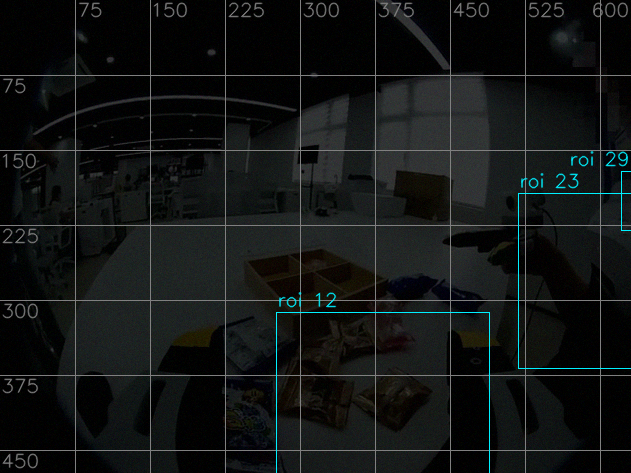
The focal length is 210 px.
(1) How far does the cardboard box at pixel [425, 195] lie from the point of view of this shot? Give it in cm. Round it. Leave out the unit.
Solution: 162
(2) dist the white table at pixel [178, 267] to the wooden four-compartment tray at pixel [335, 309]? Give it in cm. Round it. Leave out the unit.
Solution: 40
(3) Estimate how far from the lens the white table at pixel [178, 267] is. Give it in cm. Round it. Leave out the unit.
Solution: 41
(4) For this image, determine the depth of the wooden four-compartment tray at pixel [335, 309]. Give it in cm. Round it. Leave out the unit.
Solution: 30
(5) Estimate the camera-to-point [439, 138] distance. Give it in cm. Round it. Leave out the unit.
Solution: 219
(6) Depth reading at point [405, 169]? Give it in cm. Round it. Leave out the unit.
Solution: 268
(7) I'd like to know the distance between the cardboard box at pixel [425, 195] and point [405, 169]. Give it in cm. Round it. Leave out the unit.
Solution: 124
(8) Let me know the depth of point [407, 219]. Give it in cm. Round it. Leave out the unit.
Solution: 150
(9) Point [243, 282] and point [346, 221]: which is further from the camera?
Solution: point [346, 221]
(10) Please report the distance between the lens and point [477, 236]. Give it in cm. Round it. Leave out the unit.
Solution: 30
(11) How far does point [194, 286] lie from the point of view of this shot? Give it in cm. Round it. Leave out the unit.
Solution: 35
